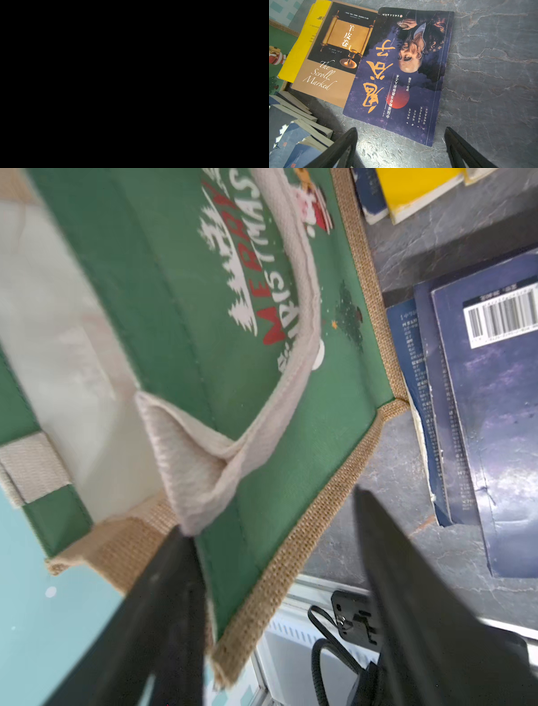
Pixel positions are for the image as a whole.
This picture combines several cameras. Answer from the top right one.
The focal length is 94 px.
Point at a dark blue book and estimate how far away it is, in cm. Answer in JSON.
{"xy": [400, 81], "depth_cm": 16.0}
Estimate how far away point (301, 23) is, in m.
0.366
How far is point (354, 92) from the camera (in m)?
0.163
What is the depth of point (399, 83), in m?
0.160
